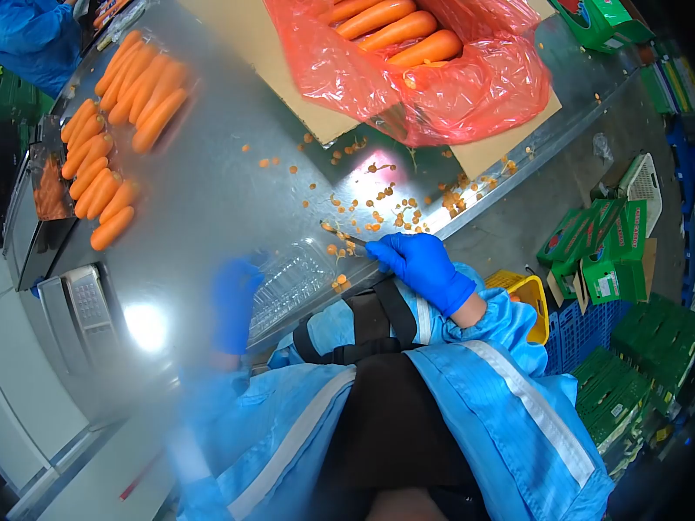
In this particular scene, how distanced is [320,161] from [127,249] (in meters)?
0.509

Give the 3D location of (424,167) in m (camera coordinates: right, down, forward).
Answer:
(0.140, -0.164, 0.446)

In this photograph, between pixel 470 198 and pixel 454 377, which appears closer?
pixel 454 377

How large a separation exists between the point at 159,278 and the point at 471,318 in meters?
0.614

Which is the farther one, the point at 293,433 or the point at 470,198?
the point at 470,198

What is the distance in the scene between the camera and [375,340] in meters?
0.344

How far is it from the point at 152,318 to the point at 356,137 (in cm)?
61.9

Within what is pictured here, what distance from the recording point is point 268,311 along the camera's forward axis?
49.3 centimetres

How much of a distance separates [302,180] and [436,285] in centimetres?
28.9

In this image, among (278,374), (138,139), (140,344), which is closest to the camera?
(278,374)

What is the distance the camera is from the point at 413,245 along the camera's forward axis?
341 mm

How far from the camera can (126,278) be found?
1.664ft

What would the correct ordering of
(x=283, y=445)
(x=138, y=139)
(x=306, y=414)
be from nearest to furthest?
1. (x=283, y=445)
2. (x=306, y=414)
3. (x=138, y=139)

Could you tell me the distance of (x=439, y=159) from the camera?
1.443 ft

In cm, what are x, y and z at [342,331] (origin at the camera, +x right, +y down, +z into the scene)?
(-0.6, 10.0, 36.8)

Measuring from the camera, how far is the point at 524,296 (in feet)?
3.679

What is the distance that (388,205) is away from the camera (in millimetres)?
462

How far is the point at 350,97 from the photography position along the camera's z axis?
24.7cm

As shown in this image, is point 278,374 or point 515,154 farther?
point 515,154

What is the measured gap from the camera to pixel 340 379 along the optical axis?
23.3 cm

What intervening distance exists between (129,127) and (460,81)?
0.705 m

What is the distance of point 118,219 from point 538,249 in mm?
1757

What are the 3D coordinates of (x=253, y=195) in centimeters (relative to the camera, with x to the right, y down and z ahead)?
(-17.1, -11.9, 45.9)
